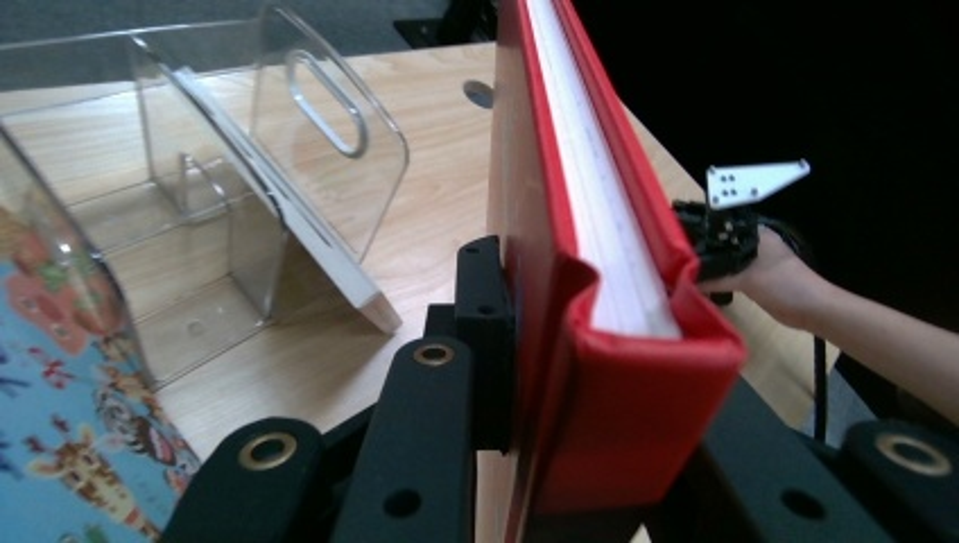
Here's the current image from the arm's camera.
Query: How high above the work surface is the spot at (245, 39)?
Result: around 114 mm
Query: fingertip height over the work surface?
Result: around 257 mm
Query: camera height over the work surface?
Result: around 338 mm
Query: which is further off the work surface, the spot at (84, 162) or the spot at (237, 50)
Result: the spot at (237, 50)
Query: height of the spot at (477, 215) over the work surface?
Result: around 0 mm
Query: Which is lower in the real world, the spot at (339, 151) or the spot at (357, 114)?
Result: the spot at (339, 151)
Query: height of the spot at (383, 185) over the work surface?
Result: around 102 mm
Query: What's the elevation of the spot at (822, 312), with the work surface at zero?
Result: around 106 mm
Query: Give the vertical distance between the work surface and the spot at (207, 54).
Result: around 107 mm
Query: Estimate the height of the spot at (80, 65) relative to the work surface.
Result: around 107 mm
